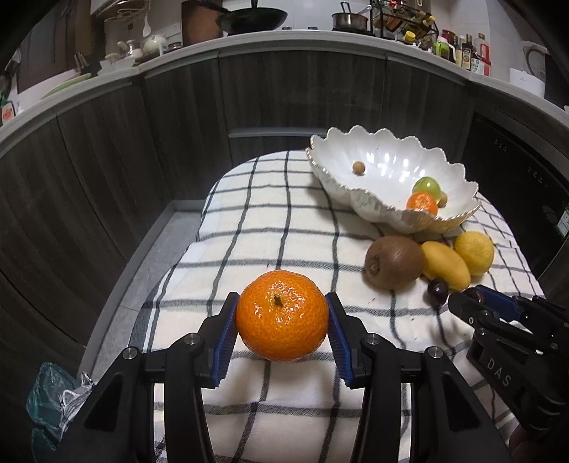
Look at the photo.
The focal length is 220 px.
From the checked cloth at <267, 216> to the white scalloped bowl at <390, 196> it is 20 centimeters.
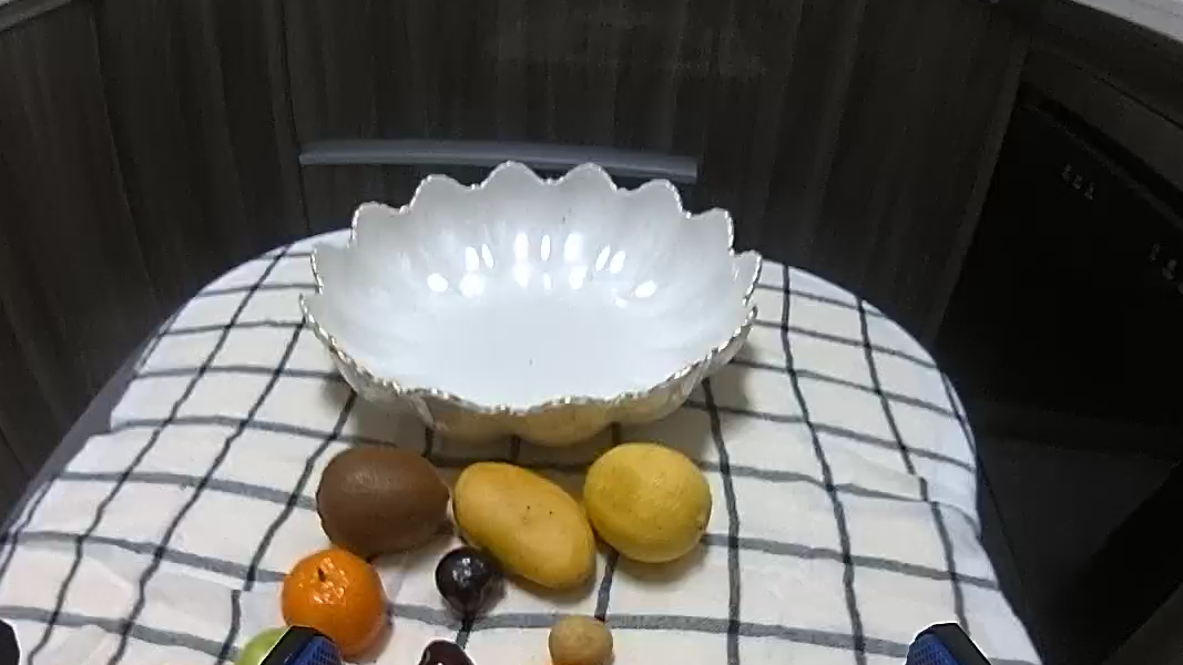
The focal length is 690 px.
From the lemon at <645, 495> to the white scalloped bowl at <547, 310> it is 22 centimeters.
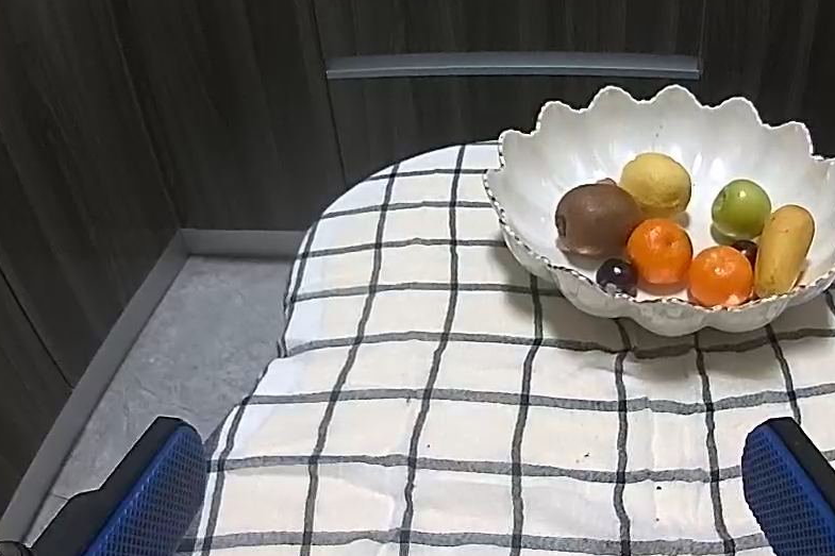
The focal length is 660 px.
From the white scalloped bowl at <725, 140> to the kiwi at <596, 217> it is 18 centimeters.
